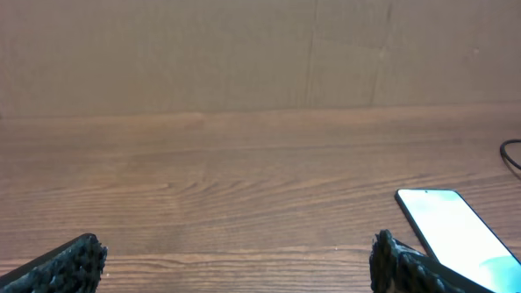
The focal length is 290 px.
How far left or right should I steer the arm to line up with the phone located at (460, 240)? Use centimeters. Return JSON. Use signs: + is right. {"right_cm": 22.8}
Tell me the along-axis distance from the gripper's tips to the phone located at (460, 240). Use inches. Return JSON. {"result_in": 5.9}
